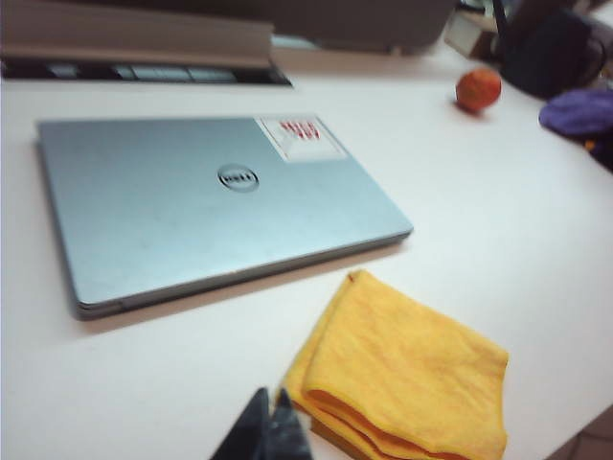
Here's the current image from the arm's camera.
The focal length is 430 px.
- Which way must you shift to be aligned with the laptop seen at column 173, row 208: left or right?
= left
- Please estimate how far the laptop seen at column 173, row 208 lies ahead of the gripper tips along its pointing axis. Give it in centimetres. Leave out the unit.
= 28
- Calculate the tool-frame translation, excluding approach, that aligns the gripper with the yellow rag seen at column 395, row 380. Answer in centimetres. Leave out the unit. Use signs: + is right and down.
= [+7, +18]
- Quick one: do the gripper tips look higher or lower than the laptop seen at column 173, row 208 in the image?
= lower
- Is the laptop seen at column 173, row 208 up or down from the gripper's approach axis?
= down
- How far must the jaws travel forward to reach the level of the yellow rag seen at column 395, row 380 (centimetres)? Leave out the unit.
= 17
